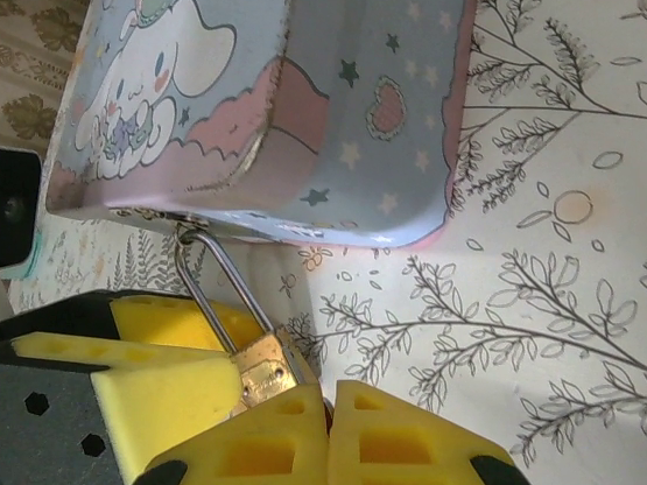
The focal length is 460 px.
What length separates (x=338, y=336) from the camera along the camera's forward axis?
163 mm

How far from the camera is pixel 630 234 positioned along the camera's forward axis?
0.345 feet

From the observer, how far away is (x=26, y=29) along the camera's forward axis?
0.65 m

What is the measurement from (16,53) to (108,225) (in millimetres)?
468

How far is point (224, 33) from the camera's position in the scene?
0.360 feet

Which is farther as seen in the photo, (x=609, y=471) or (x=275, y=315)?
(x=275, y=315)

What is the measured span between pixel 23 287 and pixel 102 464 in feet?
1.67

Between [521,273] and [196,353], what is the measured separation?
94mm

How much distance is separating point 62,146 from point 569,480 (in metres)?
0.23

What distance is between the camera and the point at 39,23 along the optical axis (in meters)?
0.66

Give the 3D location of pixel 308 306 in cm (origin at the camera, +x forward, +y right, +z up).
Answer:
(17.7, -0.6, -2.5)

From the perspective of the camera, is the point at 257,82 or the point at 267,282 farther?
the point at 267,282

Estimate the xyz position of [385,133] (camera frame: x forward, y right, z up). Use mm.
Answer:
(116, 16, 28)

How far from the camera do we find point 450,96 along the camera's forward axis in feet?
0.46

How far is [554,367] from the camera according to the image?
11.1 cm

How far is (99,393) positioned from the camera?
0.365 feet
